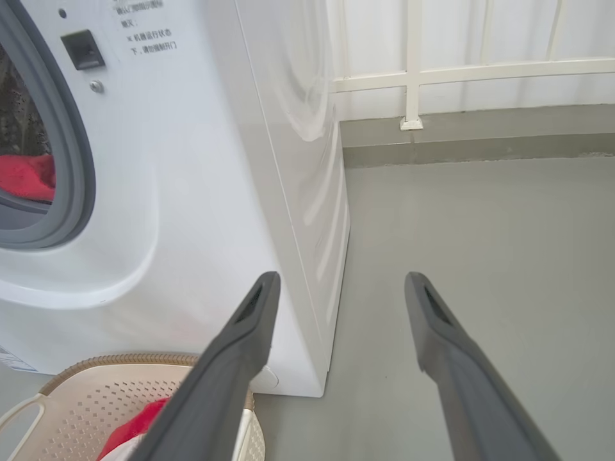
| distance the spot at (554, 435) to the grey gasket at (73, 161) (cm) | 62.4 |
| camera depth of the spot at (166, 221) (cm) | 27.7 |
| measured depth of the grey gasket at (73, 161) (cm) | 27.8 |
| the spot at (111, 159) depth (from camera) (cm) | 27.3 |
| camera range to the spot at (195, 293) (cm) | 33.4 |
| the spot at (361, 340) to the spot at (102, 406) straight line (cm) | 40.9 |
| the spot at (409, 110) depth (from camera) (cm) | 110.2 |
